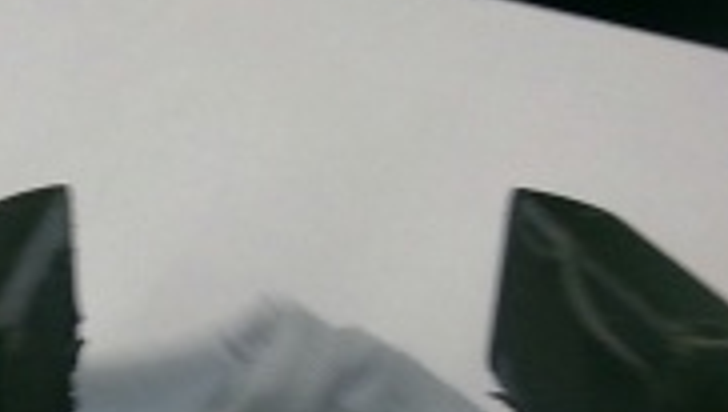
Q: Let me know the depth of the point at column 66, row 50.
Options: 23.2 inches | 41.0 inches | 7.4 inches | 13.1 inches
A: 13.1 inches
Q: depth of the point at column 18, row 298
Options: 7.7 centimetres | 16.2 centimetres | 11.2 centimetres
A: 7.7 centimetres
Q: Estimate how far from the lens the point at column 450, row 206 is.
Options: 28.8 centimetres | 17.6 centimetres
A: 28.8 centimetres
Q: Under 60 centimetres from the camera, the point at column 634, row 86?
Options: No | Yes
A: Yes
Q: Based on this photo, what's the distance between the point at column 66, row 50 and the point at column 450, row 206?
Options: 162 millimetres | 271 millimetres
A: 162 millimetres
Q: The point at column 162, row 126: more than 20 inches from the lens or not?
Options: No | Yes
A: No
